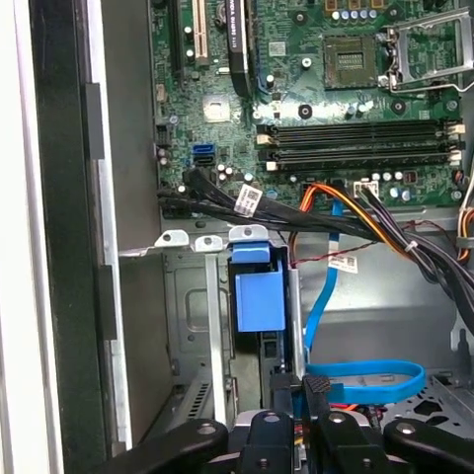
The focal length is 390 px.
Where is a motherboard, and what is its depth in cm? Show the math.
Position in the image: (276, 98)
Opposite edges: (155, 103), (460, 103)
Size in the image = 460 − 155 = 305 px
True size ≈ 24.6 cm
Depth = focal length × true size / size in the image = 390 × 24.6 / 305 = 31.5 cm
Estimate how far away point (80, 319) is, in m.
0.160
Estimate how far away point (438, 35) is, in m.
0.313
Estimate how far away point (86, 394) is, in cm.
16.0
